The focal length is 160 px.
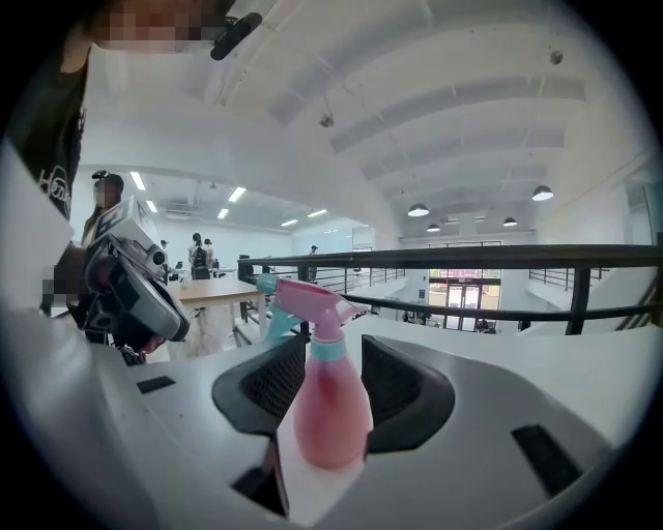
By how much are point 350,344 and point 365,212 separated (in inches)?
192.87

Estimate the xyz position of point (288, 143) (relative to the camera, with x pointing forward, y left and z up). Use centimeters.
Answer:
(266.6, 88.1, 240.3)

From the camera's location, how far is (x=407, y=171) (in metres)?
4.30

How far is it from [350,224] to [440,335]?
647.7 centimetres

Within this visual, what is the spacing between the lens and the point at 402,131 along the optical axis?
2.83 metres

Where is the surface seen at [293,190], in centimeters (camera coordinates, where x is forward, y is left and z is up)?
(293.4, 76.9, 142.3)

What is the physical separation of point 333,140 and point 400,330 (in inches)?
169.41

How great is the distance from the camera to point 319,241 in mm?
6976

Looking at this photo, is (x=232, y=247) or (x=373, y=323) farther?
(x=232, y=247)

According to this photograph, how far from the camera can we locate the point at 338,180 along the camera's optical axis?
382.9 cm

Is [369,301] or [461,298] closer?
[369,301]

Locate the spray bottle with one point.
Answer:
(329,399)

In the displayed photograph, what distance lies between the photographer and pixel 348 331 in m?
0.49

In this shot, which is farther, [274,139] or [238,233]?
[238,233]

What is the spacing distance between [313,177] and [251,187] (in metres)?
1.46

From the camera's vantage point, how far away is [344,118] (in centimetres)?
260.2

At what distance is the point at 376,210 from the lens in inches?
211.96

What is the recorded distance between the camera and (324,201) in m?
3.57
